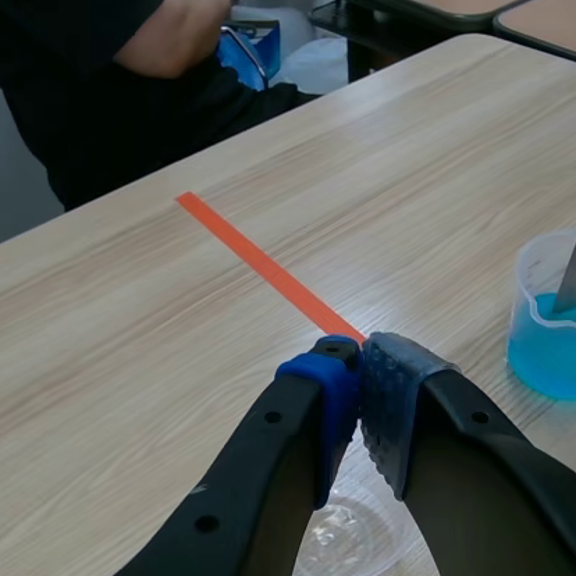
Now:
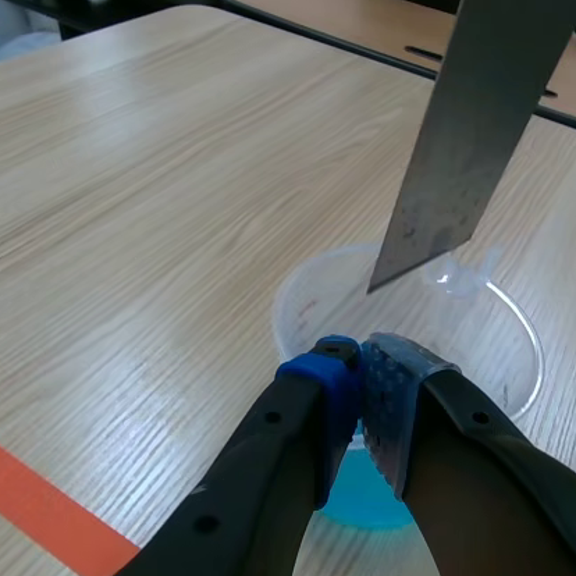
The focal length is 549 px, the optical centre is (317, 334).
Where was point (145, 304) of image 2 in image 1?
[426, 259]
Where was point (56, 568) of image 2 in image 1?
hidden
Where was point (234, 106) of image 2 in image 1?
[496, 123]
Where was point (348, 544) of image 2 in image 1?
[538, 409]
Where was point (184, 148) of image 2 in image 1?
[456, 156]
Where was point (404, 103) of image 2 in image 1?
out of view
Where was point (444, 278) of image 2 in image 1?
out of view
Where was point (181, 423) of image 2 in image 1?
[444, 329]
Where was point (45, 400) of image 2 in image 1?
[368, 305]
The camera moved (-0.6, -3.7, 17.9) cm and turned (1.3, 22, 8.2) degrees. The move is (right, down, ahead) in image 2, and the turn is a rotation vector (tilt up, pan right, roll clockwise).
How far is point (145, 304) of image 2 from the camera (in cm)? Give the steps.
In image 1: (426, 259)
Lens distortion: small
Without the rotation = (426, 259) rotated by (-1.3, -22, -8.2) degrees = (202, 272)
Parallax in x = 202 - 145 = 57 px
Pixels from centre = 202 - 317 = -115 px
Depth = (focal length × move right - pixels from centre × move ahead) / parallax = (549 × (-0.6) - (-115) × 17.9) / 57 = (-329.4 - (-2058.5)) / 57 = 1729.1 / 57 = 30.3 cm
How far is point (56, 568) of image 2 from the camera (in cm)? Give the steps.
In image 1: hidden, so can't triangulate
Depth ≈ 20.2 cm
